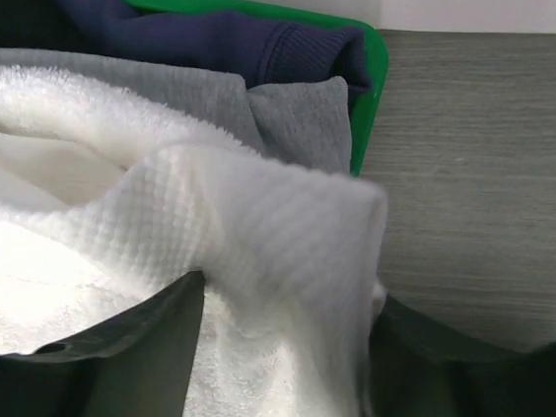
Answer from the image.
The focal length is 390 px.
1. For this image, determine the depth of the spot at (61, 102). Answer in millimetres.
About 154 millimetres
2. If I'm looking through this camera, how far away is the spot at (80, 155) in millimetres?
About 162 millimetres
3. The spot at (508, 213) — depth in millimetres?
About 247 millimetres
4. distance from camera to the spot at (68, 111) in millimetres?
About 154 millimetres
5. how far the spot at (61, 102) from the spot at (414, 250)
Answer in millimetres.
About 228 millimetres
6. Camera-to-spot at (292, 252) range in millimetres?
About 125 millimetres
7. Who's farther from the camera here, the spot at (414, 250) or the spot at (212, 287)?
The spot at (414, 250)
